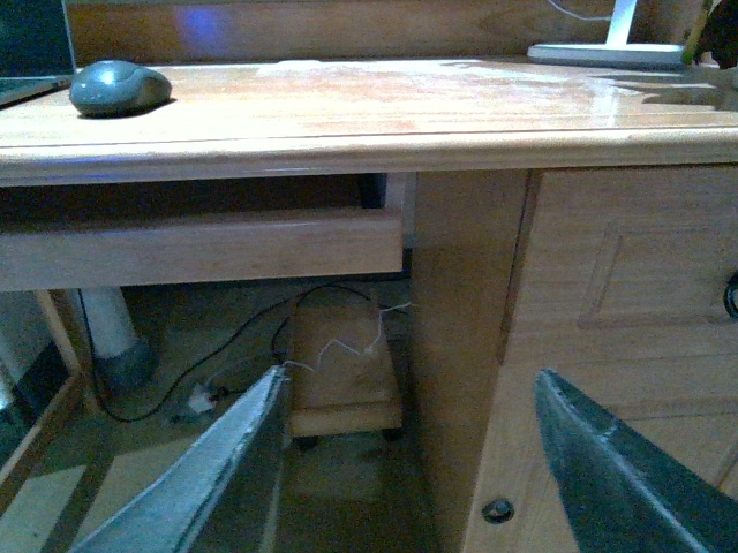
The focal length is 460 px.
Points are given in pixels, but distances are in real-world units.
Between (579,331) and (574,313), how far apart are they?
0.02m

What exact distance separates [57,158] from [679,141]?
42.0cm

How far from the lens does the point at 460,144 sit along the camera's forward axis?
0.30 m

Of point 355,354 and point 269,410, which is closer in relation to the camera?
point 269,410

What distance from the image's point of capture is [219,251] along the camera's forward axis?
33.8 centimetres

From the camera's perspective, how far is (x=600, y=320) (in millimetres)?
406

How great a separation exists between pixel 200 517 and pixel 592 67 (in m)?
0.74

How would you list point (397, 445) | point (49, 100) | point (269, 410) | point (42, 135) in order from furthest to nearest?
1. point (397, 445)
2. point (49, 100)
3. point (42, 135)
4. point (269, 410)

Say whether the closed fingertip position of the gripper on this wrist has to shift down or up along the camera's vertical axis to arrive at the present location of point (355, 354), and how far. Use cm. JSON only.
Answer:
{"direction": "down", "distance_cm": 15.5}

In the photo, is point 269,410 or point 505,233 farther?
point 505,233

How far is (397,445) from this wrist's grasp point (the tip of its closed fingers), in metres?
0.96

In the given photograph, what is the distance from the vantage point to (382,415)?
3.254 feet

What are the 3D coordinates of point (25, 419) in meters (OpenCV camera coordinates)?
(-0.744, 0.299, 0.985)

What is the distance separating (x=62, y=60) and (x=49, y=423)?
0.82 meters

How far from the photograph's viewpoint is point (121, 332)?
115.3cm

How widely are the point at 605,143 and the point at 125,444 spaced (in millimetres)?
1123

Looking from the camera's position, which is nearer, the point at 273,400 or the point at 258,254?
the point at 273,400

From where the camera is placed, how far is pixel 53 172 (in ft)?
0.98

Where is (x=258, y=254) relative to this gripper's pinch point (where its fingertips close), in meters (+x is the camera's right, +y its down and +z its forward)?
(-0.090, -0.043, 0.240)

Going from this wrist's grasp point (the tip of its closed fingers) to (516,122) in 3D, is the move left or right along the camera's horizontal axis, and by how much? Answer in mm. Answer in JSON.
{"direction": "right", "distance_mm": 100}

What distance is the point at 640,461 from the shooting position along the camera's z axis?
0.07 meters

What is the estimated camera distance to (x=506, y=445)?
502 millimetres

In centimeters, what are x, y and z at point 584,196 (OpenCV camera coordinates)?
(16.1, -6.4, 34.2)

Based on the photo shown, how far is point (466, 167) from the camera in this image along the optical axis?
1.035ft

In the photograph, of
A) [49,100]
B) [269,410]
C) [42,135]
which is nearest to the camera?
[269,410]

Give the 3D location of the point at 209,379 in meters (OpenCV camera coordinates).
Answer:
(-0.428, 0.261, 1.225)
